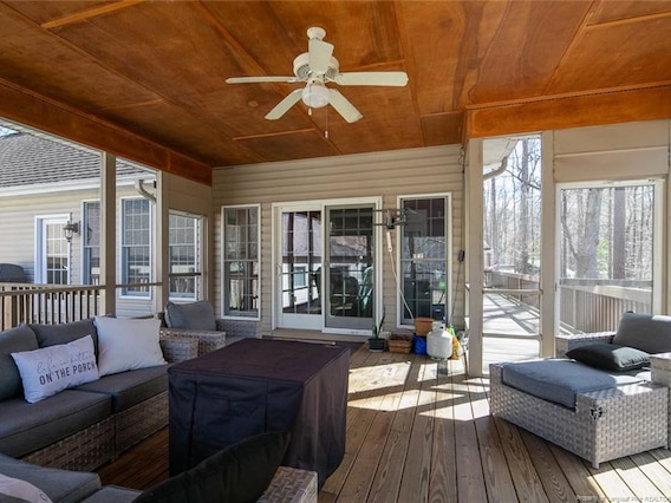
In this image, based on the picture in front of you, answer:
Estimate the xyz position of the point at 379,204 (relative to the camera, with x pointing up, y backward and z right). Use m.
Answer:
(0.72, -5.64, 0.67)

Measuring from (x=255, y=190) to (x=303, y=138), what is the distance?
5.38 feet

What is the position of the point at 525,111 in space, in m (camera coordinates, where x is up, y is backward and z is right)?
(1.47, -3.89, 1.99)

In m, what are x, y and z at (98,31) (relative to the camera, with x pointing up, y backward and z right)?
(1.58, -2.57, -1.71)

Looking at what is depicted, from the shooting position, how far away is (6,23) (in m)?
2.46

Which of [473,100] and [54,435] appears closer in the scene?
[54,435]

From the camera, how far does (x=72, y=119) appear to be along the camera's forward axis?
388 cm

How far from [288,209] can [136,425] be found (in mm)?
4179

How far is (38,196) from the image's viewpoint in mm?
6970

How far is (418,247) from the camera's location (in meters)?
5.50

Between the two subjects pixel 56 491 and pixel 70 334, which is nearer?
pixel 56 491

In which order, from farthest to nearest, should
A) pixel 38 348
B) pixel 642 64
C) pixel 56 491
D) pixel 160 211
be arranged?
1. pixel 160 211
2. pixel 642 64
3. pixel 38 348
4. pixel 56 491

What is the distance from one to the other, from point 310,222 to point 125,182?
3241mm

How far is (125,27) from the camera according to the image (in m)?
2.54

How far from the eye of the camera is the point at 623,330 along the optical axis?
3.15 m

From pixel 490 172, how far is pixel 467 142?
49 centimetres

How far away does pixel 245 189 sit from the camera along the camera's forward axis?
20.8ft

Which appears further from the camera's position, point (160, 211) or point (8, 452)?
point (160, 211)

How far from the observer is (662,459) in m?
2.43

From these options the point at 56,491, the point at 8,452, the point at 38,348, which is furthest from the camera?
the point at 38,348

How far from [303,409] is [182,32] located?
2.68m

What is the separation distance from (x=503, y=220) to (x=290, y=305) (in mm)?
3560

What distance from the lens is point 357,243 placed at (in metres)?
5.80
